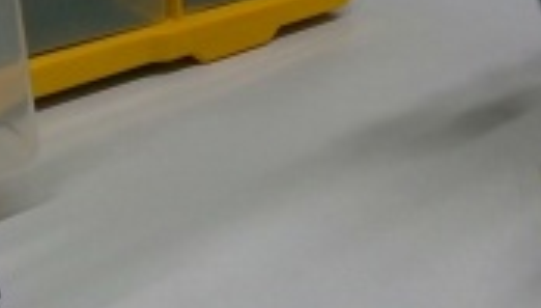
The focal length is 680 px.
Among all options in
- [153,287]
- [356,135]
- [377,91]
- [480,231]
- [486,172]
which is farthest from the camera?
[377,91]

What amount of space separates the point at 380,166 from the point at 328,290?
83 millimetres

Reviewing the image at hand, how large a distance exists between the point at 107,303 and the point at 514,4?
373 millimetres

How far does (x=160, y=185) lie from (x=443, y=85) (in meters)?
0.168

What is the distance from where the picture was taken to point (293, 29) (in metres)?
0.421

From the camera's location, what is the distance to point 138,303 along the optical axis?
8.23 inches

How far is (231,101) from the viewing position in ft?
1.094

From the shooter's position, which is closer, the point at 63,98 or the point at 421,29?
the point at 63,98

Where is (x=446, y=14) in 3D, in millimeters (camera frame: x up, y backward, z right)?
(92, -454, 115)

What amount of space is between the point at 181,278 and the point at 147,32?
166 mm

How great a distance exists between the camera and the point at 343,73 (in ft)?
1.205

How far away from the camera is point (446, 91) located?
35.0 centimetres

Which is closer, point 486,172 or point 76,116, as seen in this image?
point 486,172

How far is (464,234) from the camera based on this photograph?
0.811 ft

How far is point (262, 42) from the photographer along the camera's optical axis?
0.396 meters

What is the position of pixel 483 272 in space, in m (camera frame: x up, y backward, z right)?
(-0.040, -0.230, 0.071)

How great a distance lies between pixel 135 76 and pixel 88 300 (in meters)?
0.172

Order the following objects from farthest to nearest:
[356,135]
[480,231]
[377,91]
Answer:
[377,91] → [356,135] → [480,231]

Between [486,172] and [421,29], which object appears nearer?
[486,172]

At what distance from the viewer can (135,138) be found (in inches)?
11.71

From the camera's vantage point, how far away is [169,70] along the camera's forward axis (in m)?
0.363

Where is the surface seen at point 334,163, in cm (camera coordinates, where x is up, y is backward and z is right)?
(-0.4, -28.7, 2.6)

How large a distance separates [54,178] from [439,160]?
160 mm
